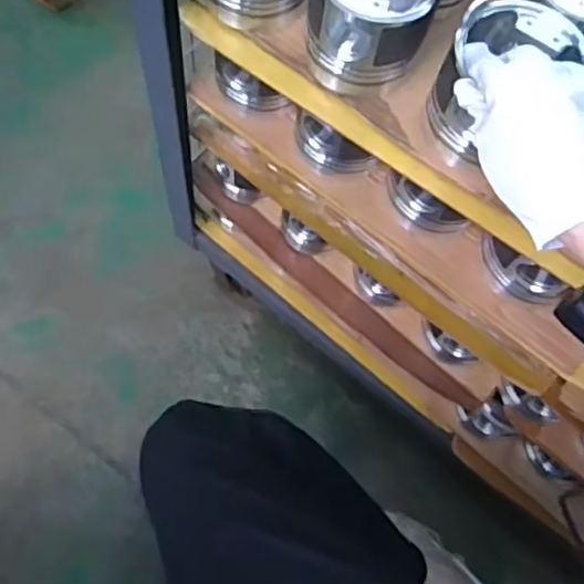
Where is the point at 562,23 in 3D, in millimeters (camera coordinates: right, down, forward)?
(198, -199, 489)

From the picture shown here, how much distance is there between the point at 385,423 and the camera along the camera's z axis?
1168 mm

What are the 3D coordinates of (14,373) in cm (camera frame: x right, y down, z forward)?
(-45.9, 12.8, 112.3)

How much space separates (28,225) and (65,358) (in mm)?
270

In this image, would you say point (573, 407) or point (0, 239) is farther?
point (0, 239)

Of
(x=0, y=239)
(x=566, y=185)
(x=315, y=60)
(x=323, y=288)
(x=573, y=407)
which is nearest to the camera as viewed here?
(x=566, y=185)

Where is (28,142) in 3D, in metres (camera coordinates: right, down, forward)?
(-0.512, -0.293, 1.265)

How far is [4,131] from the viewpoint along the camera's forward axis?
1.27 meters

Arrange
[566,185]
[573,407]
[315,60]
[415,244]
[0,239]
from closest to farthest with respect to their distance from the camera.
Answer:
[566,185]
[315,60]
[415,244]
[573,407]
[0,239]

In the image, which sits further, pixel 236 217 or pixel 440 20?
pixel 236 217

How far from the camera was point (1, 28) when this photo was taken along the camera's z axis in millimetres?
1308

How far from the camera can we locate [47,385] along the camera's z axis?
112.1cm

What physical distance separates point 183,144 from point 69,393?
539mm

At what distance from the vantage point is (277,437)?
30.50 inches

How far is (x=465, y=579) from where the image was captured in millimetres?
963

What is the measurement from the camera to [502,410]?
872 millimetres

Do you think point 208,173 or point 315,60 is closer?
point 315,60

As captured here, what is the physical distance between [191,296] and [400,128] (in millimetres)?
671

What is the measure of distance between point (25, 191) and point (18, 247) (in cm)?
11.5

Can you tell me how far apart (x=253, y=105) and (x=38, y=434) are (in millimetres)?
683

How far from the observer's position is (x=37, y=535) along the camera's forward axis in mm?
1028

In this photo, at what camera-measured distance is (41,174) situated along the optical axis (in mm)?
1251

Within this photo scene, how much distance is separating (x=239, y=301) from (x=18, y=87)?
62.9cm
